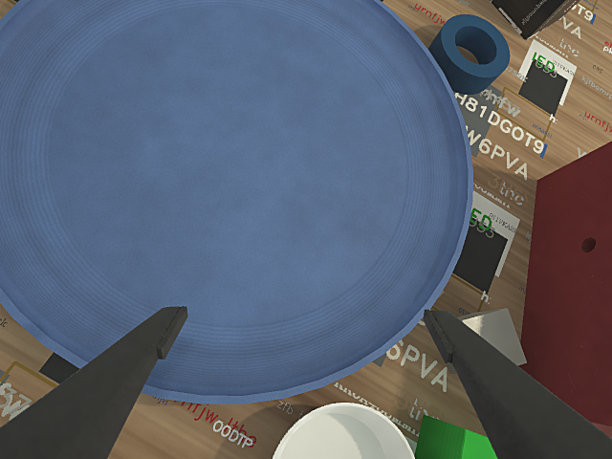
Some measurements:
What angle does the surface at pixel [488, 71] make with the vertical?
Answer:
About 90 deg.
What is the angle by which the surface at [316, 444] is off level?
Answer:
About 0 deg.
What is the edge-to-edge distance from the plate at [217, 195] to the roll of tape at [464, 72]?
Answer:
About 1.5 centimeters.
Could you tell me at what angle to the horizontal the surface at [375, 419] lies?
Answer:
About 73 deg.
